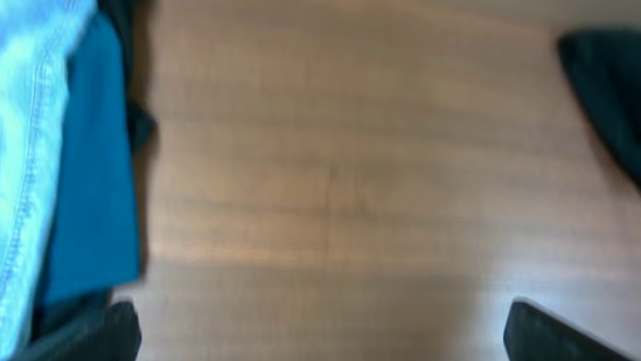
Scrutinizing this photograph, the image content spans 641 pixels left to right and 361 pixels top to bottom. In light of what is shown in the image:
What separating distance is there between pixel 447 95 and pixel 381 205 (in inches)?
7.21

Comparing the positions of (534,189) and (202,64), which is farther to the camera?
(534,189)

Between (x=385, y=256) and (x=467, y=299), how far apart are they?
0.297 feet

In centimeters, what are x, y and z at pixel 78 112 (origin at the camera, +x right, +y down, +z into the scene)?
(-19.4, -5.4, 30.5)

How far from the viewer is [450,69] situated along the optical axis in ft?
1.596

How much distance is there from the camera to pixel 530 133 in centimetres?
47.4

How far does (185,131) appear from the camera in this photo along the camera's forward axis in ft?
1.189

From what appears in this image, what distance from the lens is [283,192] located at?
0.361 metres

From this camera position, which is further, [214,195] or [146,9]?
[146,9]

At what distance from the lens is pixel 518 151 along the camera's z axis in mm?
457

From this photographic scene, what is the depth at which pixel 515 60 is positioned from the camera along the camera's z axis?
52.7cm

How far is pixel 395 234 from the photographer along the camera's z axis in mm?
371

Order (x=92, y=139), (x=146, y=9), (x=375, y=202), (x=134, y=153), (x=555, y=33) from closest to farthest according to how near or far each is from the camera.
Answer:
(x=92, y=139) < (x=134, y=153) < (x=375, y=202) < (x=146, y=9) < (x=555, y=33)

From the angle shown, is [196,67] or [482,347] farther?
[196,67]

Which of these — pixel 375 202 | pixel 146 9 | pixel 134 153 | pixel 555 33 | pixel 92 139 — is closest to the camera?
pixel 92 139

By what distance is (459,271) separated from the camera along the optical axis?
37.1cm

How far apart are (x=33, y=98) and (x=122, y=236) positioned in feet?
0.421

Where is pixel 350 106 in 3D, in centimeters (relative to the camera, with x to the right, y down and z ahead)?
(3.4, -8.2, 42.2)

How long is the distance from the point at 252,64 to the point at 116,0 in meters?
0.140

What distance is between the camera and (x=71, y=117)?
302 mm

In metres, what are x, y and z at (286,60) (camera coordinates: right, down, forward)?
(-0.038, -0.135, 0.427)

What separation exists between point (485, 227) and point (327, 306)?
19.4 centimetres

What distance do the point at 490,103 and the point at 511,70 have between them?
0.078 meters
